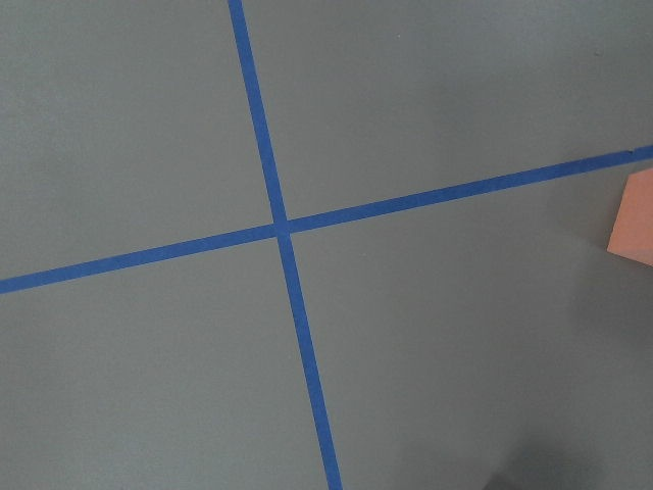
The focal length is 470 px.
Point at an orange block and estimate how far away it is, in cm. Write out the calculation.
Location: (635, 216)
Endpoints: (629, 176), (629, 258)
Span in the image = 258 - 176 = 82 px
Physical span ≈ 6.3 cm
Distance from the camera = focal length · physical span / span in the image = 470 · 6.3 / 82 = 36.1 cm
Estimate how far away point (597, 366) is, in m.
0.352
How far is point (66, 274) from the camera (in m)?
0.349
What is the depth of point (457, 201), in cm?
35.2
